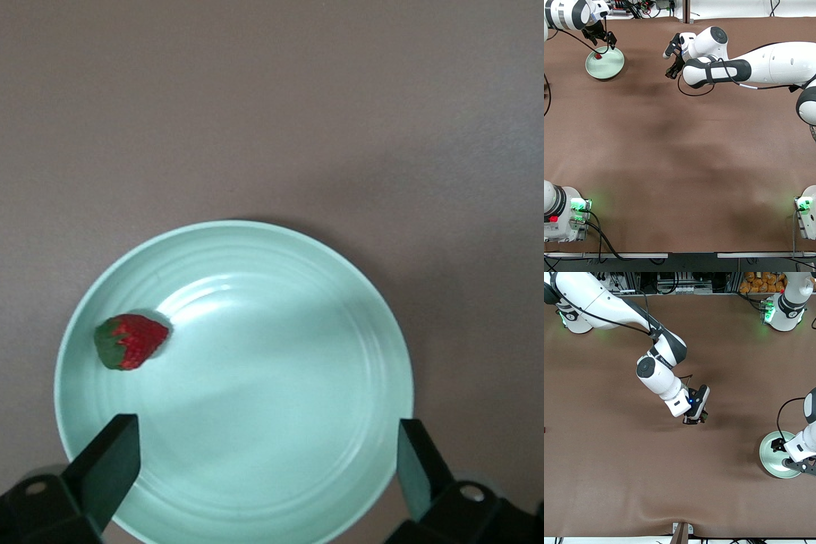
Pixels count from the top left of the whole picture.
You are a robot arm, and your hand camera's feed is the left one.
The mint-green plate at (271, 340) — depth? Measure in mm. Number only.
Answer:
262
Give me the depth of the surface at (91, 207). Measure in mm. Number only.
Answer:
265
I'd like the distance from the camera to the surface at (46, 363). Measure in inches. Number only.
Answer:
10.8
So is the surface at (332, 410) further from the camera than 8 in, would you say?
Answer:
yes
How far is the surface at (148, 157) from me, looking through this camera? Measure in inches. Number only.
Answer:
10.3
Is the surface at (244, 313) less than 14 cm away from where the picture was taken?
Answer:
no
